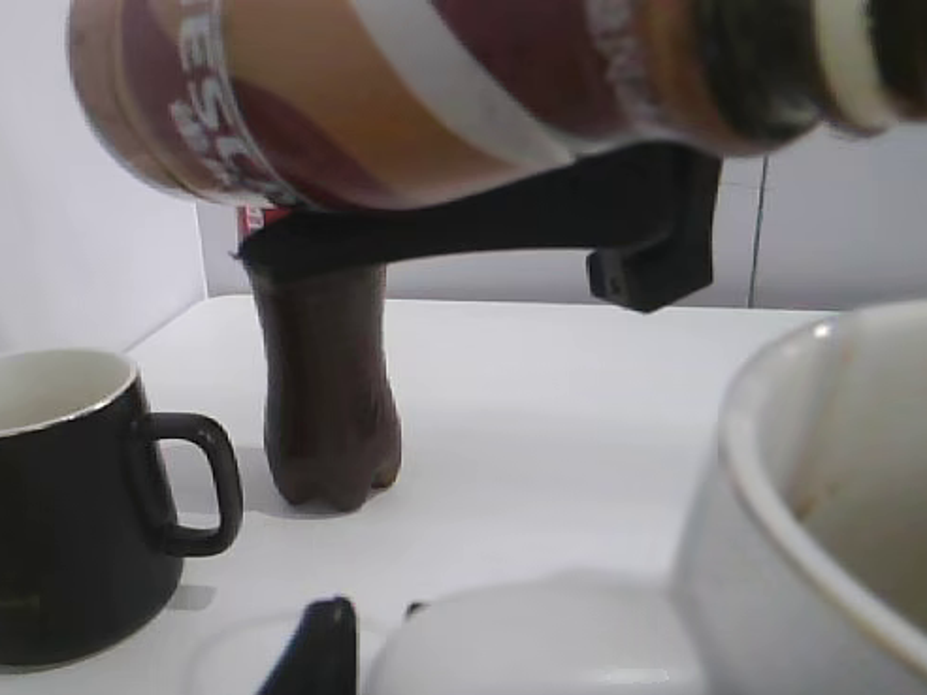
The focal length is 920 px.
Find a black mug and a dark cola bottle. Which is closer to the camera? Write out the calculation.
Black mug: at (38, 500), depth ≈ 30.4 cm
Dark cola bottle: at (325, 388), depth ≈ 38.7 cm
Compare the depths: 30.4 < 38.7
Closer to the camera: black mug
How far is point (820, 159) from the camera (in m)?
0.62
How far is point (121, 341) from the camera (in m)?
0.60
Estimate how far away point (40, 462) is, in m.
0.30
